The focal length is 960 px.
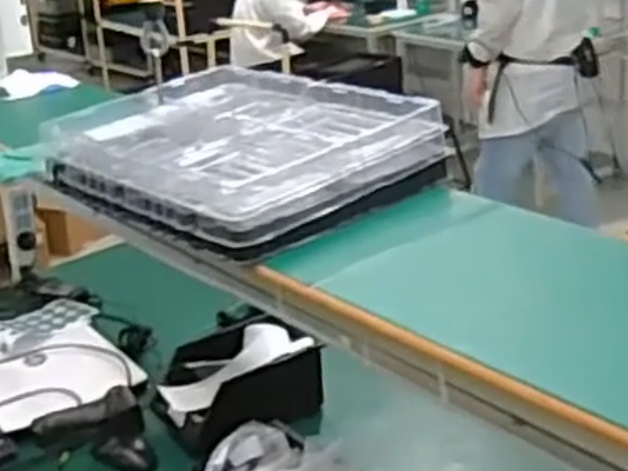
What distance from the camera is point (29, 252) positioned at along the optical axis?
2201 mm

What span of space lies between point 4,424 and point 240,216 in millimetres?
782

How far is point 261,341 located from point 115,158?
0.566 m

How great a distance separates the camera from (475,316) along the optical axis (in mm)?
1251

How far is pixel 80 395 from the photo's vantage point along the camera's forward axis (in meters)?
1.738

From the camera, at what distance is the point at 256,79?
1589 mm

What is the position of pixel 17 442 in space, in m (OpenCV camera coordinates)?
(-0.484, 0.332, 1.627)

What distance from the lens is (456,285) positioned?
1.250m

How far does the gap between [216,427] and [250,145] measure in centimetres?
47.5

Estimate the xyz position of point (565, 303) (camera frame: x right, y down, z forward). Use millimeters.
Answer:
(313, 81, 1209)

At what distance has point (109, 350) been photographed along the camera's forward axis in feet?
6.156

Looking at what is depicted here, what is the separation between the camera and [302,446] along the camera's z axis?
142.0cm

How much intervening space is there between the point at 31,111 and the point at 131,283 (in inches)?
35.25

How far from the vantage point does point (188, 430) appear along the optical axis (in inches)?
62.12

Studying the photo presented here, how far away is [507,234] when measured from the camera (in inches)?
47.81

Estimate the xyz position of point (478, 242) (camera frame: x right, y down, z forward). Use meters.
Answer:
(0.210, 0.006, 1.235)

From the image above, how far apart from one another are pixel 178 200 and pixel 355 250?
23.4 cm
